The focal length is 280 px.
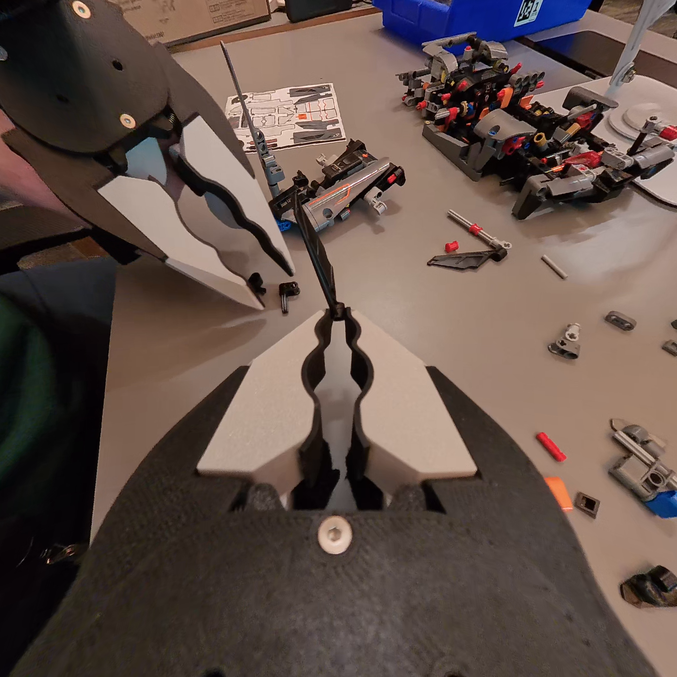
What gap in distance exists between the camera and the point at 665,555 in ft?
0.425

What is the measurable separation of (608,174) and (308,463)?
303 millimetres

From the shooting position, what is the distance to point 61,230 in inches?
14.84

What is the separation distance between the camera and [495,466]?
65mm

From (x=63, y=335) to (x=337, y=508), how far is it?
300 millimetres

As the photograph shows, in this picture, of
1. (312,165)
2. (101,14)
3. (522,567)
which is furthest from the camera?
(312,165)

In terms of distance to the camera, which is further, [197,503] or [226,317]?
[226,317]

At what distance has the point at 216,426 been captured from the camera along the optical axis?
0.241 ft

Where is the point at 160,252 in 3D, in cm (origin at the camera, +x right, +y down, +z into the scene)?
(-9.7, -4.7, 15.5)

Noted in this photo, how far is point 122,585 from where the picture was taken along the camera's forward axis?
0.043 meters

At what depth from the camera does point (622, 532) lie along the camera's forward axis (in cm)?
13.5

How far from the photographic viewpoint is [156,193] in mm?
151

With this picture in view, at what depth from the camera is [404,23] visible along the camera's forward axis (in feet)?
1.458

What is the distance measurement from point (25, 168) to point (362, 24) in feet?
2.130

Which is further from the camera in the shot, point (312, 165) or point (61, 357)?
point (312, 165)

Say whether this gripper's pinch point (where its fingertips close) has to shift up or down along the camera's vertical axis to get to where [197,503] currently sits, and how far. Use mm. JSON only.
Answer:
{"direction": "down", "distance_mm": 48}

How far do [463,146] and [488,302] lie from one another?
17.4 cm

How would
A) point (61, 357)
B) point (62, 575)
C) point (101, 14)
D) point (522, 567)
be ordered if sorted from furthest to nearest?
point (61, 357), point (62, 575), point (101, 14), point (522, 567)

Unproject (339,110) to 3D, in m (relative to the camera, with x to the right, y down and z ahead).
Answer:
(0.002, -0.291, 0.363)

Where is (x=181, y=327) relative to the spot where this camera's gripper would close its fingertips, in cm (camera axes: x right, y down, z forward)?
(-11.8, 0.7, 5.9)

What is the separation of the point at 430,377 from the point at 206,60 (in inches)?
26.26

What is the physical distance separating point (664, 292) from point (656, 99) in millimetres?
287

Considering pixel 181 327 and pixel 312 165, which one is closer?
pixel 181 327

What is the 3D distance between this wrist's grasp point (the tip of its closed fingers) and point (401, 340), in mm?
62

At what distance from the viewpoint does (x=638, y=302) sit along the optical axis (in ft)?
0.645

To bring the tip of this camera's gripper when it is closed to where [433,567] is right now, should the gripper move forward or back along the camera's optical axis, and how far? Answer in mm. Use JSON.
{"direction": "back", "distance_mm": 107}

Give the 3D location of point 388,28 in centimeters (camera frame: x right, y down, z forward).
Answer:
(8.5, -53.6, 49.0)
